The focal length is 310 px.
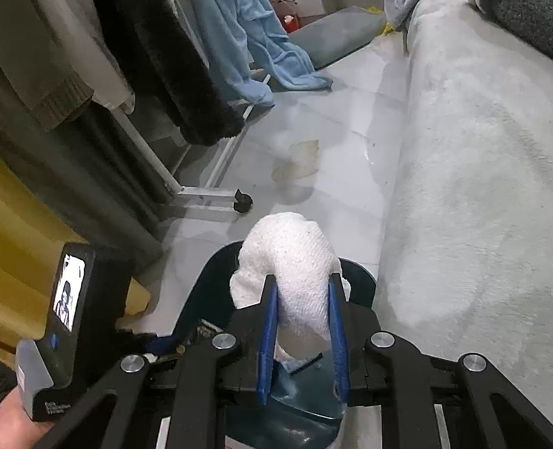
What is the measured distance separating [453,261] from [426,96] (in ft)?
0.588

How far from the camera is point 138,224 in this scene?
2.391ft

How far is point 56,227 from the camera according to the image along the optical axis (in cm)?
49.2

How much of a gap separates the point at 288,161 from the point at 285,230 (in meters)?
0.734

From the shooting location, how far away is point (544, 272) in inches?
4.18

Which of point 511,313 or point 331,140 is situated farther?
point 331,140

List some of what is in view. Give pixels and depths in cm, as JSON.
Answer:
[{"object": "bin", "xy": [304, 429], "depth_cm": 42.3}, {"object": "white crumpled tissue wad", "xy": [289, 261], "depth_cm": 11.7}, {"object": "grey fleece-covered bed", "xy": [527, 191], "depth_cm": 13.2}]

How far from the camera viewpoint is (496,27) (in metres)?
0.226

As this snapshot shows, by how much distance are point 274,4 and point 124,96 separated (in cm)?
120.8

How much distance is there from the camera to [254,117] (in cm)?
101.0

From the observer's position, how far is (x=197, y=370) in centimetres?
6.9

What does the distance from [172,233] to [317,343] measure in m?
0.782

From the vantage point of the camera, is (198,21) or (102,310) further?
(198,21)

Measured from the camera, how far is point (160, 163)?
0.733 m

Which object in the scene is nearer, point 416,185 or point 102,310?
point 102,310

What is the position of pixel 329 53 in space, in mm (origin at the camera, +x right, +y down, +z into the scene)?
(199, -667, 1043)

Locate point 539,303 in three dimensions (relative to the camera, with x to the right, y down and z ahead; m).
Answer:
(0.122, 0.041, 0.101)

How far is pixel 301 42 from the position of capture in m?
1.073
